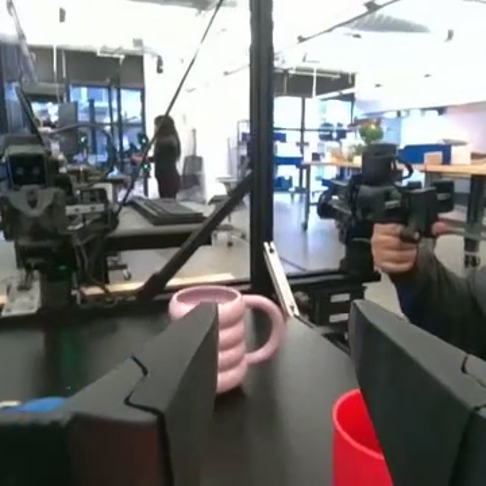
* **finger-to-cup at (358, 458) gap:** 0.195 metres
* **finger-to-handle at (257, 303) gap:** 0.408 metres
